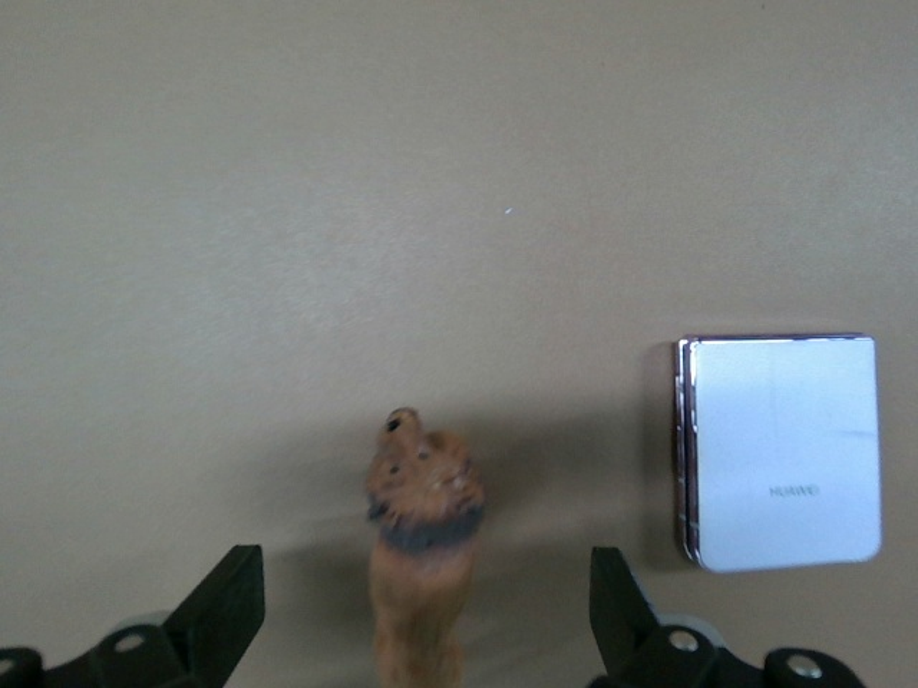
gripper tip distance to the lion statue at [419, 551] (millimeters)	19
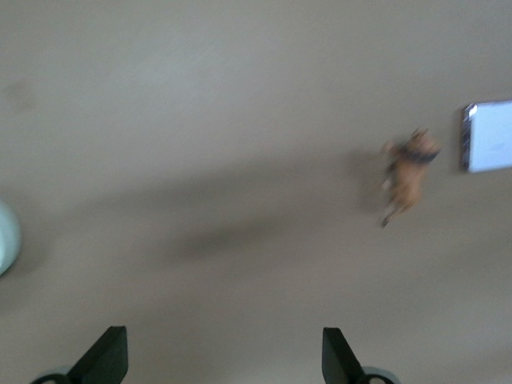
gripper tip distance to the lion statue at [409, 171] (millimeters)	333
